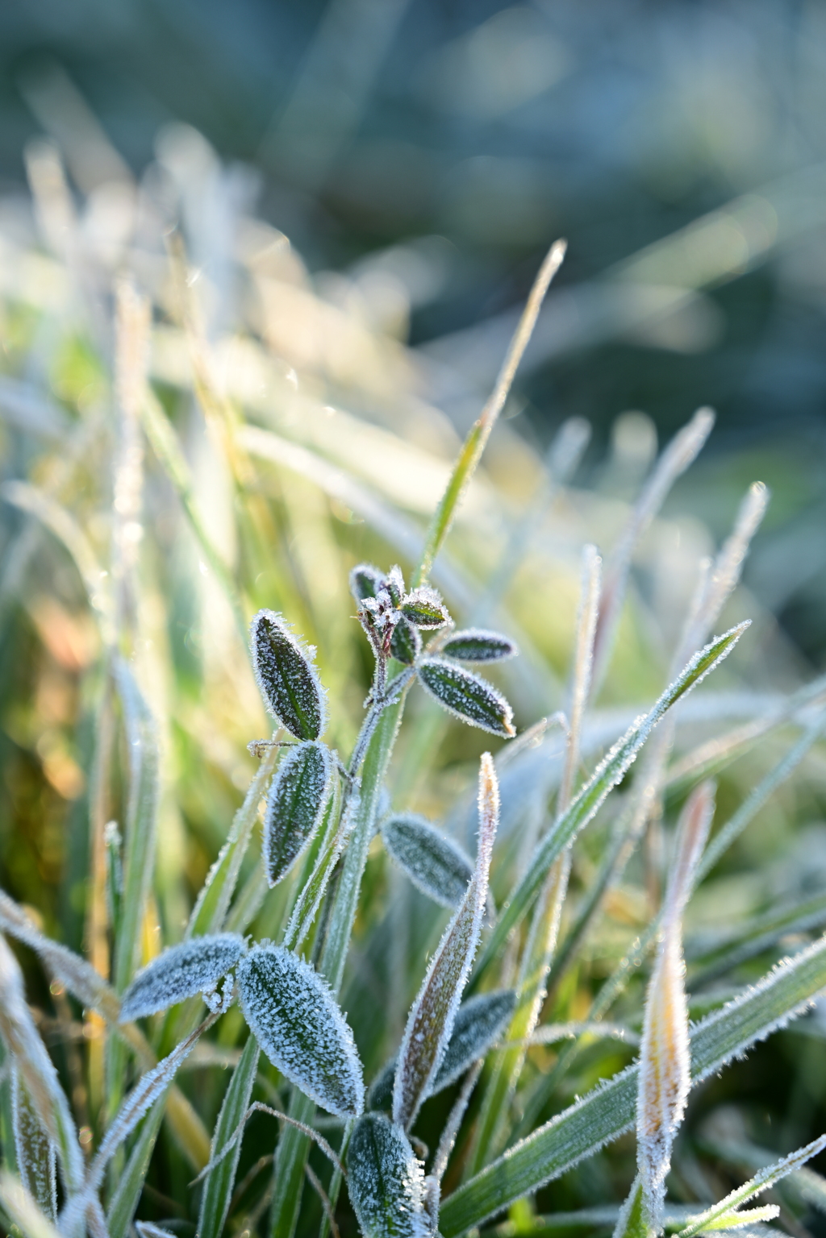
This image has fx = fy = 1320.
[INFO] depth reading for the green grass blade near (602, 790): 6 inches
[INFO] camera range to the point at (214, 974): 5 inches
[INFO] depth to the point at (300, 681): 5 inches
[INFO] the oval leaf near (301, 1028) depth value: 5 inches
[INFO] lens-to-point at (215, 964) distance: 5 inches
[INFO] true distance the point at (214, 974) to the green grass blade near (602, 790): 2 inches
[INFO] sensor-to-point at (299, 979) distance: 5 inches
